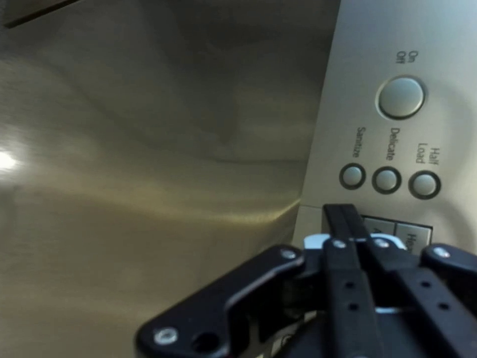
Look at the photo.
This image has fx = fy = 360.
Before I do anything, I need to know how wide the large round silver button seen at (401, 97) is. A rough figure will do.
The large round silver button seen at (401, 97): about 0.02 m.

please estimate depth for the large round silver button seen at (401, 97)
A rough figure will do.
0.18 m, roughly.

